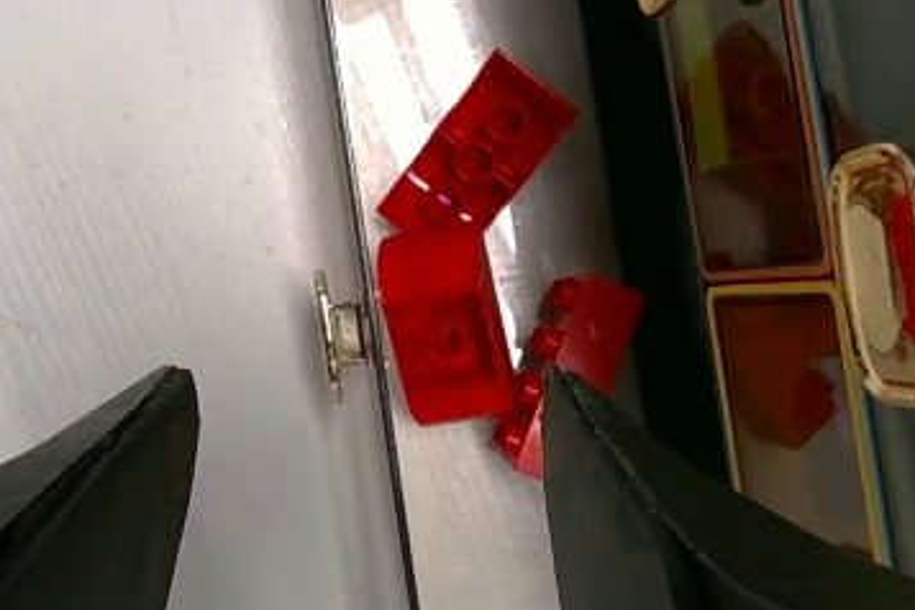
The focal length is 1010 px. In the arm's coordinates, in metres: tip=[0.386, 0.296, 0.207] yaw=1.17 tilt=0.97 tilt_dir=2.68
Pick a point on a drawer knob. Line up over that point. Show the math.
Drawer knob: at (344, 329)
Spot straight below the gripper: (347, 374)
Error right in the picture ≈ -0.001 m
Error up in the picture ≈ 0.014 m
Picture right, in the arm's axes = (cos(yaw), sin(yaw)) = (cos(1.17), sin(1.17)) = (0.390, 0.921)
Picture up, in the arm's axes = (-sin(yaw), cos(yaw)) = (-0.921, 0.390)
Move = error right × picture right + error up × picture up = -0.001 × (0.390, 0.921) + 0.014 × (-0.921, 0.390) = (-0.013, 0.005) m
Goal = tip + move = (0.386, 0.296) + (-0.013, 0.005) = (0.373, 0.301) m
Distance to move = √((-0.013)² + 0.005²) = 0.014 m
Lined up before moving (within 0.02 m)? 0.014 < 0.02, so yes
